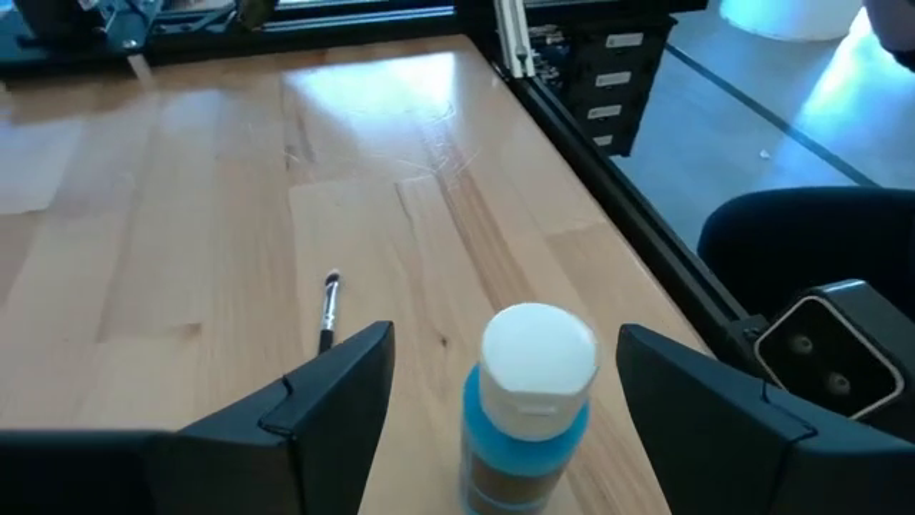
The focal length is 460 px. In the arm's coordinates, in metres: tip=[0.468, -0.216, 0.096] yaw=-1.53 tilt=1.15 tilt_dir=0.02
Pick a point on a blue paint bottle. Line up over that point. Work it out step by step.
Blue paint bottle: pixel (532, 374)
Spot straight below the gripper: (504, 342)
Gap right in the image ≈ 0.006 m
Gap up in the image ≈ -0.010 m
Image right, in the arm's axes = (cos(yaw), sin(yaw)) = (cos(-1.53), sin(-1.53)) = (0.041, -0.999)
Image up, in the arm's axes = (-sin(yaw), cos(yaw)) = (0.999, 0.041)
Move = gap right · image right + gap up · image up = 0.006 · (0.041, -0.999) + (-0.010) · (0.999, 0.041) = (-0.010, -0.006) m
Goal = tip + move = (0.468, -0.216) + (-0.010, -0.006) = (0.458, -0.222) m
Length of the move = √((-0.010)² + (-0.006)²) = 0.012 m
Lined up before the move (within 0.02 m)? 0.012 < 0.02, so yes
